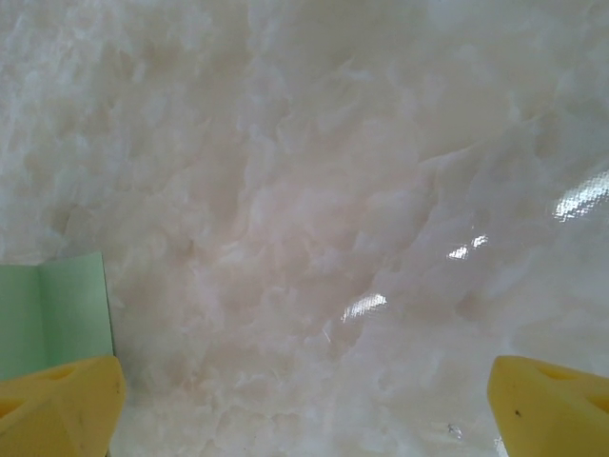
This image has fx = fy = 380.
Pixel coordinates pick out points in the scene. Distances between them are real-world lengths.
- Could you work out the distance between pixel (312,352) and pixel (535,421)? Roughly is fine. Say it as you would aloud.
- one hundred thirty-six millimetres
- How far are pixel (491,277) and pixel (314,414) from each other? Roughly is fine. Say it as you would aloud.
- one hundred seventeen millimetres
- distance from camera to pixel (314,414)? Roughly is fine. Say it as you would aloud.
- two hundred three millimetres
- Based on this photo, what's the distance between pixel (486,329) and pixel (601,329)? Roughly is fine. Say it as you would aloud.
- forty-one millimetres
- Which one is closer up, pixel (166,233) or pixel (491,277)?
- pixel (491,277)
